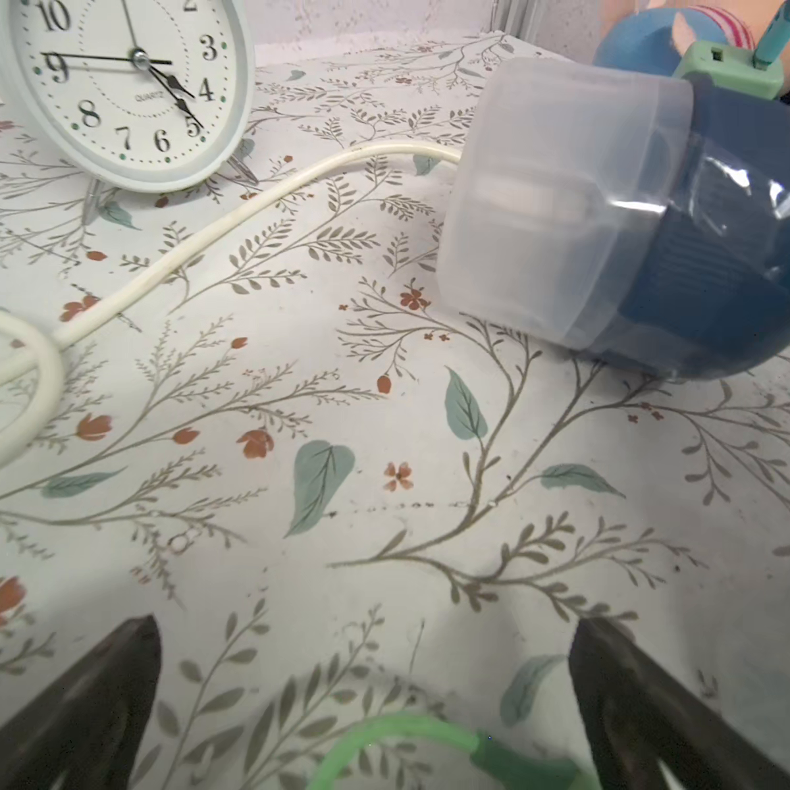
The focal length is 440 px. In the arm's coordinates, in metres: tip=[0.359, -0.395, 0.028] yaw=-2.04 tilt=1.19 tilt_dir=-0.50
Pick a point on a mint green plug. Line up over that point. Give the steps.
Mint green plug: at (711, 58)
Going straight down, the gripper lands at: (371, 659)
Gap right in the image ≈ 0.150 m
Gap up in the image ≈ 0.214 m
Image right, in the arm's axes = (cos(yaw), sin(yaw)) = (cos(-2.04), sin(-2.04)) = (-0.452, -0.892)
Image up, in the arm's axes = (-sin(yaw), cos(yaw)) = (0.892, -0.452)
Move = gap right · image right + gap up · image up = 0.150 · (-0.452, -0.892) + 0.214 · (0.892, -0.452) = (0.123, -0.231) m
New position = tip + move = (0.359, -0.395) + (0.123, -0.231) = (0.482, -0.626) m
Distance to move = √(0.123² + (-0.231)²) = 0.262 m
Already lined up (within 0.02 m)? 0.262 ≥ 0.02, so no
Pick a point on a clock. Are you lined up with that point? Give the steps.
Clock: at (127, 78)
Going straight down, the gripper lands at: (371, 659)
Gap right in the image ≈ -0.104 m
Gap up in the image ≈ 0.188 m
Image right, in the arm's axes = (cos(yaw), sin(yaw)) = (cos(-2.04), sin(-2.04)) = (-0.452, -0.892)
Image up, in the arm's axes = (-sin(yaw), cos(yaw)) = (0.892, -0.452)
Move = gap right · image right + gap up · image up = -0.104 · (-0.452, -0.892) + 0.188 · (0.892, -0.452) = (0.215, 0.008) m
New position = tip + move = (0.359, -0.395) + (0.215, 0.008) = (0.574, -0.387) m
Distance to move = √(0.215² + 0.008²) = 0.215 m
Lined up (within 0.02 m)? 0.215 ≥ 0.02, so no
